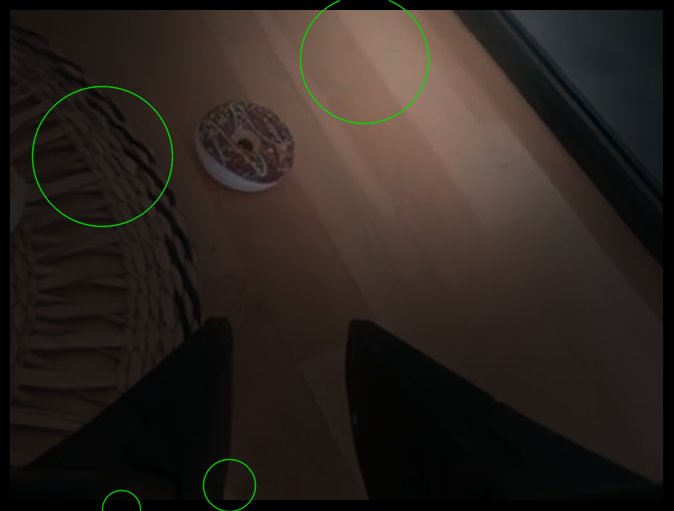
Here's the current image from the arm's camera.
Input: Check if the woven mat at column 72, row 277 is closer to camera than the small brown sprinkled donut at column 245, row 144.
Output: yes
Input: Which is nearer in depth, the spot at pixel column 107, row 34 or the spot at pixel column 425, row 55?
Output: the spot at pixel column 107, row 34
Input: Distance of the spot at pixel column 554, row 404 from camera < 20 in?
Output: yes
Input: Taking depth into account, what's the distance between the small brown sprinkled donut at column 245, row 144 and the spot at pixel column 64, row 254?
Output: about 4.0 in
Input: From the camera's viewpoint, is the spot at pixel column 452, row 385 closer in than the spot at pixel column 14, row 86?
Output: yes
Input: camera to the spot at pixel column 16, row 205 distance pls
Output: about 8.8 in
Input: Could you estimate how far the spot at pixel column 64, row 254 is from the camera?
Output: about 9.4 in
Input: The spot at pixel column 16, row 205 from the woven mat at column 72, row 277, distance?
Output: about 1.4 in
